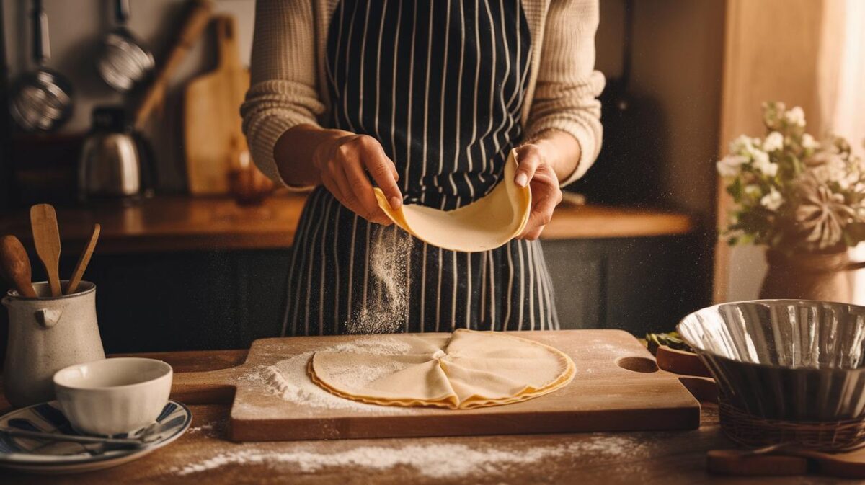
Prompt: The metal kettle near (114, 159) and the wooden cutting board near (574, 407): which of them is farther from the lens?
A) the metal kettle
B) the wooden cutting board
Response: A

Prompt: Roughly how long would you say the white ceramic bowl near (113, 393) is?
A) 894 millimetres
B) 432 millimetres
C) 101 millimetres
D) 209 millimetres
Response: C

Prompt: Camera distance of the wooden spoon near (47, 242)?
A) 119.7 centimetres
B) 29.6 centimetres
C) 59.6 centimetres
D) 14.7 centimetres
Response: A

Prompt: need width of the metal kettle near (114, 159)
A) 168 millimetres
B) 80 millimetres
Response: A

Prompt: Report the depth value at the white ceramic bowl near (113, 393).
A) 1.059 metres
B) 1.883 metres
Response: A

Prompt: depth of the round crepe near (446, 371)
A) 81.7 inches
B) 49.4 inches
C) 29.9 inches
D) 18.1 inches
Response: B

